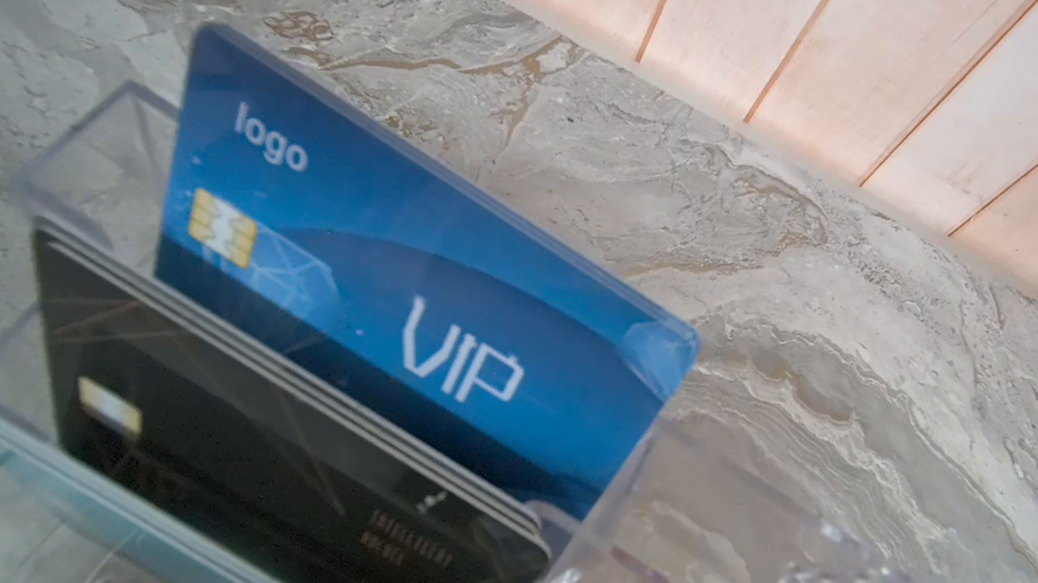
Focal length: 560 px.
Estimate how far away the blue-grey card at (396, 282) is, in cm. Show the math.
True span ≈ 8.4 cm
Endpoints: (177, 141), (638, 439)
Span in pixels = √((638 - 177)² + (439 - 141)²) = 549 px
Distance from the camera = focal length · true span / span in pixels = 560 · 8.4 / 549 = 8.6 cm
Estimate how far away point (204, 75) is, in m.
0.083
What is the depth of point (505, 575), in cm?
8.9
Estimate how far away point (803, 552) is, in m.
0.205
